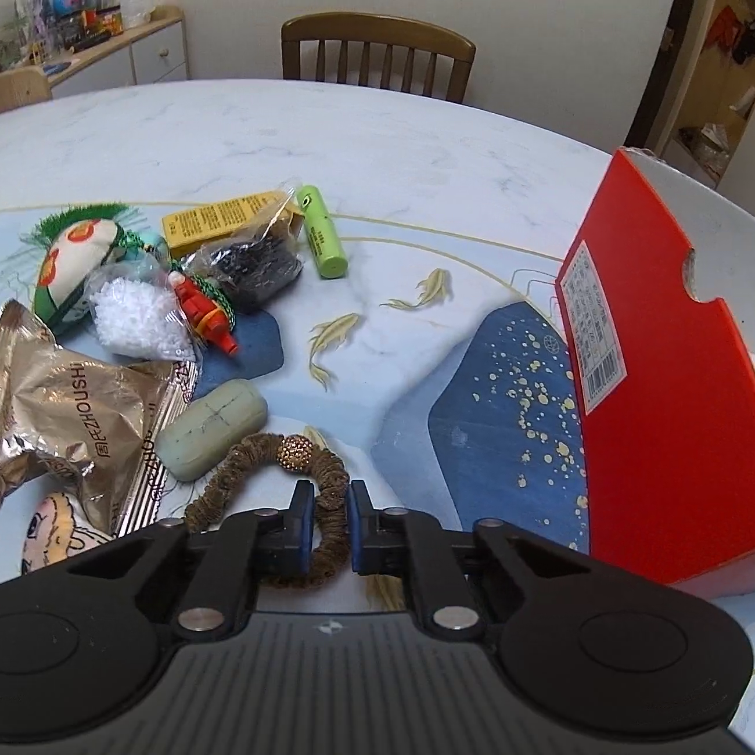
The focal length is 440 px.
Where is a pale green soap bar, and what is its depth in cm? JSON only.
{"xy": [214, 427], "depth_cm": 17.4}
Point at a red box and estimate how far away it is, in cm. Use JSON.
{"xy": [669, 371], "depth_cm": 13.2}
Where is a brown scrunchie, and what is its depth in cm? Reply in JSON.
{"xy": [270, 464], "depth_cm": 18.0}
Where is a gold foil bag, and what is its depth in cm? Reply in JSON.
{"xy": [65, 406], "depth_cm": 14.8}
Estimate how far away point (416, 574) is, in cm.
6.9
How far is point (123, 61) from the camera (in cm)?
64.5
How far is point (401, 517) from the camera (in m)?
0.10
